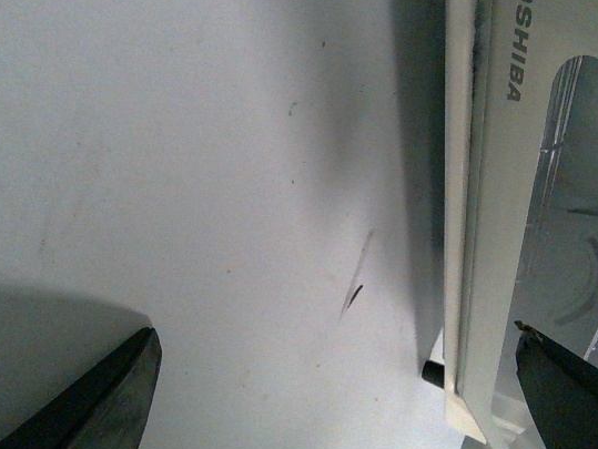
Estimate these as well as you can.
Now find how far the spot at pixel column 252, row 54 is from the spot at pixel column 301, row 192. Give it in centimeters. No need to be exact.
5 centimeters

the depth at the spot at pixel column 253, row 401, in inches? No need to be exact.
6 inches

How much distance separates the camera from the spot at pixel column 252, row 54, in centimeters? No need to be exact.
10 centimeters

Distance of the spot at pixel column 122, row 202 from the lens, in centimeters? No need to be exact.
8 centimeters

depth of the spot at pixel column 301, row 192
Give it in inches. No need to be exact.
5 inches

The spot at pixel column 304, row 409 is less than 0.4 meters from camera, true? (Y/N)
Y

